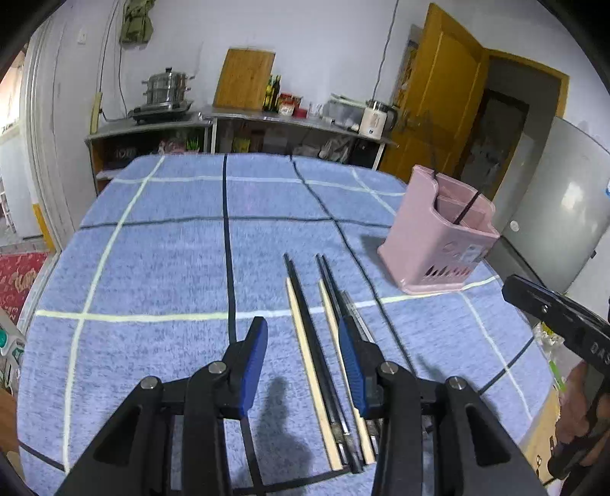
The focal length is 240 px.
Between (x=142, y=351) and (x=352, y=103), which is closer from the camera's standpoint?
(x=142, y=351)

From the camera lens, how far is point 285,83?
48.99 inches

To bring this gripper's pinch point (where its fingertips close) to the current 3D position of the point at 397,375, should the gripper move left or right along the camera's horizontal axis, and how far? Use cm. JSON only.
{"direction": "right", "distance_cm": 3.5}

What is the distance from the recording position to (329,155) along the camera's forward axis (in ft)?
5.122

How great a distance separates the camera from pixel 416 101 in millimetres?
1174

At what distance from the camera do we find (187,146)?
3.324 feet

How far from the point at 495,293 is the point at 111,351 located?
1.840ft

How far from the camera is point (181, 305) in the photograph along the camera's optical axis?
0.662ft

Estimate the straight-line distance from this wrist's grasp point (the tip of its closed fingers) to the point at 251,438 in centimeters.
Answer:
9.9

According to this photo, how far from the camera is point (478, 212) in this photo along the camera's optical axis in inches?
10.86

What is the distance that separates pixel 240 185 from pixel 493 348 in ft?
1.629

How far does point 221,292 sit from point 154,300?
71mm

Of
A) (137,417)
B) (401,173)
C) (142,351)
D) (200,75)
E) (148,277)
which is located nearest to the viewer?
(137,417)

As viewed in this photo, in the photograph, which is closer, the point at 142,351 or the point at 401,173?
the point at 142,351

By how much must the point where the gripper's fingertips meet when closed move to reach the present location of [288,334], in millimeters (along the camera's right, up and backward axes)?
(-12, -32, -78)

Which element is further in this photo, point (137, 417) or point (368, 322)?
point (368, 322)

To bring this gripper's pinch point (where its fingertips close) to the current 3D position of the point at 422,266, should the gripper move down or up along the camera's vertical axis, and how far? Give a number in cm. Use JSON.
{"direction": "up", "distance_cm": 3.0}

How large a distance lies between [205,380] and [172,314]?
15.0 cm

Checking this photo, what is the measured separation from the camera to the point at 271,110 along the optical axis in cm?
130.8

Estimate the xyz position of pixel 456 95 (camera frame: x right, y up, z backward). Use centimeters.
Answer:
(118.5, 127.2, -114.9)

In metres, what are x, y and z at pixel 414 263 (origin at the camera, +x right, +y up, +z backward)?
(0.141, -0.001, -0.269)

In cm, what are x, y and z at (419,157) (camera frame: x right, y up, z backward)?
(90.1, 79.9, -150.0)

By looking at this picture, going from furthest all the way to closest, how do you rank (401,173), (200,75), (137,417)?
(401,173) > (200,75) > (137,417)

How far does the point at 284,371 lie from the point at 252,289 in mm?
93

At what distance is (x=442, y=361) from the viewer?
21.0 cm

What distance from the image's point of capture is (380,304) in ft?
0.847
